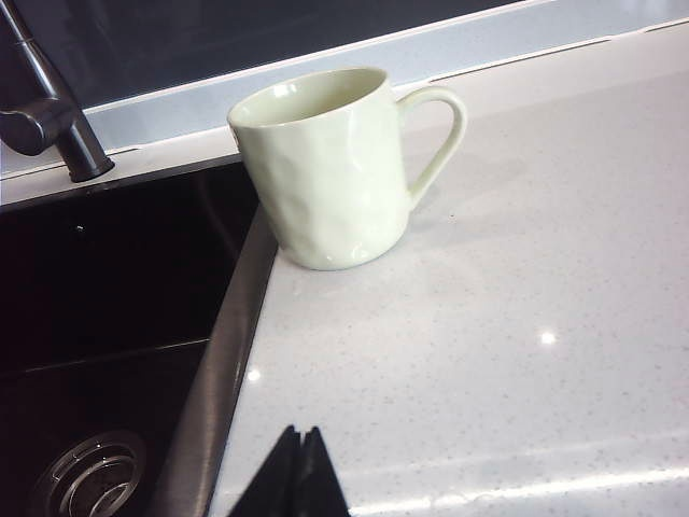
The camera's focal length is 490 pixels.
How far does the camera sit from the countertop at (484,322)? Answer in metres. Number only.
Answer: 0.224
Is the mug at (328,172) small enough across to fit a 0.05 m opening?
Answer: no
Quick one: depth of the mug at (328,172)? Answer in metres. Number only.
Answer: 0.247
